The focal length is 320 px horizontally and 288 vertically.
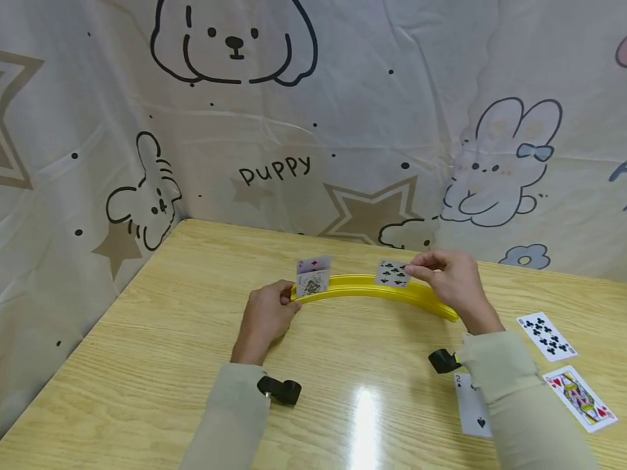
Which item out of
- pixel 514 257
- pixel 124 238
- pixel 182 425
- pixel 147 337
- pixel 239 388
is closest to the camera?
pixel 239 388

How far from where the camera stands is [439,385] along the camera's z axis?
18.18 inches

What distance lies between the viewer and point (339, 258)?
63.5 centimetres

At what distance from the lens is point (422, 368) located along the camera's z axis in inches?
18.90

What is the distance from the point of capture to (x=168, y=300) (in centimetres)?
56.6

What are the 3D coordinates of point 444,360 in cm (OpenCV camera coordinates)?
(16.2, 17.2, 38.8)

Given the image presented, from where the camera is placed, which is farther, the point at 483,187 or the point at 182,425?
the point at 483,187

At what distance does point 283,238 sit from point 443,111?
0.397m

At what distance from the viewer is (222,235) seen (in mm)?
689

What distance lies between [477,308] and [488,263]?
0.949 feet

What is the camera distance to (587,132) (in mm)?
452

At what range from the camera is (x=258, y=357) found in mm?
435

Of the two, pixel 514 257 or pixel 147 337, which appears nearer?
pixel 147 337

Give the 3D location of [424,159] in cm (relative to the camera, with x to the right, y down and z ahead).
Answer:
(17.9, -13.5, 51.1)

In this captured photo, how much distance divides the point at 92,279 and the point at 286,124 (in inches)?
15.79

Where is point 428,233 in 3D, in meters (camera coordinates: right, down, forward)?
(0.227, -0.003, 0.624)

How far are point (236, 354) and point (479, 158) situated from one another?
0.488 meters

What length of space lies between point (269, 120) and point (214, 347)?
408mm

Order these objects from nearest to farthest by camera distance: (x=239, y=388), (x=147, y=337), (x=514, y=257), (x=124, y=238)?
(x=239, y=388) < (x=147, y=337) < (x=124, y=238) < (x=514, y=257)

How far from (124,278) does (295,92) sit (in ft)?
1.490

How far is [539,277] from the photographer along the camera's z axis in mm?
610

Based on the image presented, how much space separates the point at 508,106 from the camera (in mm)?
443
